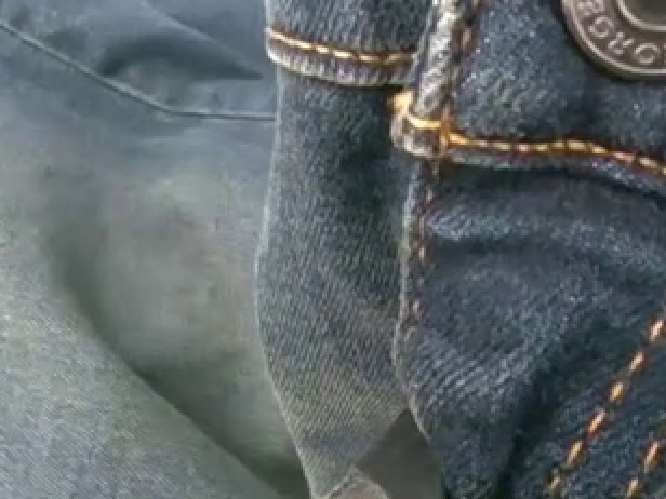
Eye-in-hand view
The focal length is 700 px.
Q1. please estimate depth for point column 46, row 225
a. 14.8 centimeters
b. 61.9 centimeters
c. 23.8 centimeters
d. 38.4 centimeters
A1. c. 23.8 centimeters

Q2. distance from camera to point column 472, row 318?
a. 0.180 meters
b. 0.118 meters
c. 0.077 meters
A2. c. 0.077 meters

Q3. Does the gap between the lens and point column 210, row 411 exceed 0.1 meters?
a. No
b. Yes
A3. b. Yes

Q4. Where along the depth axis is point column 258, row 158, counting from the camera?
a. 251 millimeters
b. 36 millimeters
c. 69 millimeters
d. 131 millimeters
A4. a. 251 millimeters

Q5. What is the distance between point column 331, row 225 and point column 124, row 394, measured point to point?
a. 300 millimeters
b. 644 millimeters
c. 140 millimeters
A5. c. 140 millimeters

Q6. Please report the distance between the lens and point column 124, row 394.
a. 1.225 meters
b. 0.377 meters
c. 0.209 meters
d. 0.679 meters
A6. c. 0.209 meters

